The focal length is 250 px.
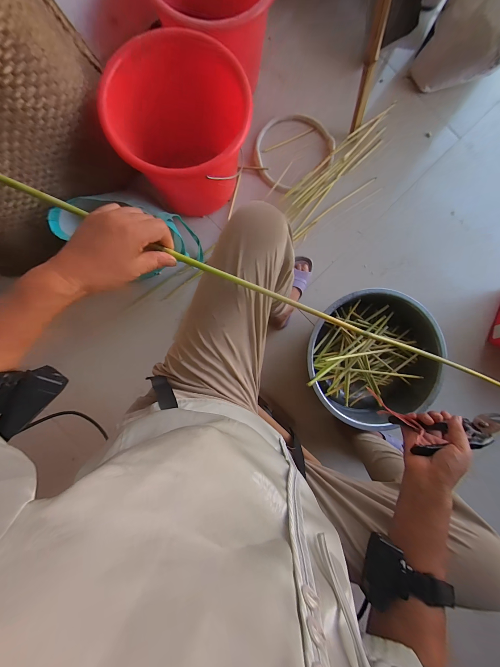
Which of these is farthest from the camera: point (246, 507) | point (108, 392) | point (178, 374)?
point (108, 392)

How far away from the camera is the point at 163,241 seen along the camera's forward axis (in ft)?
0.99

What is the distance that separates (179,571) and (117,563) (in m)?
0.03

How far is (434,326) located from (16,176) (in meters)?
1.13

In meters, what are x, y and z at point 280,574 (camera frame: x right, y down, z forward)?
(0.020, 0.160, 0.167)

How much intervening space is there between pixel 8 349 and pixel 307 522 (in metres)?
0.33

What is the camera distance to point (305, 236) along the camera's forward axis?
2.807 feet

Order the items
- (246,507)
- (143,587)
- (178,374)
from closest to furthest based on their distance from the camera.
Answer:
(143,587) → (246,507) → (178,374)

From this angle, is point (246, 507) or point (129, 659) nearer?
point (129, 659)

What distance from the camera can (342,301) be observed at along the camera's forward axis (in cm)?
69.4

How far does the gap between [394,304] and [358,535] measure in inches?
23.71

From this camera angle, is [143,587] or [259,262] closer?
[143,587]

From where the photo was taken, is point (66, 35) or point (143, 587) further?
point (66, 35)

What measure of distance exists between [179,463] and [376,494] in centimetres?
40.0

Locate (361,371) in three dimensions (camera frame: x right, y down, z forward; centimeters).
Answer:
(34.4, 11.8, 77.7)

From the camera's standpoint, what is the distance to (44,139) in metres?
0.56

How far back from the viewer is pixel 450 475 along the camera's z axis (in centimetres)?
35.0

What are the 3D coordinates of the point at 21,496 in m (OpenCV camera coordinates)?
(-0.142, 0.101, 0.157)

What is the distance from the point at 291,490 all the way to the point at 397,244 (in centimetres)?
160.3

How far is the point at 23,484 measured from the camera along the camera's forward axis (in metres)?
0.16

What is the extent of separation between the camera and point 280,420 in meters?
0.81

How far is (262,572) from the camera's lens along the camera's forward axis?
0.530 ft

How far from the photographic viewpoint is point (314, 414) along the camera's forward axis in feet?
2.91
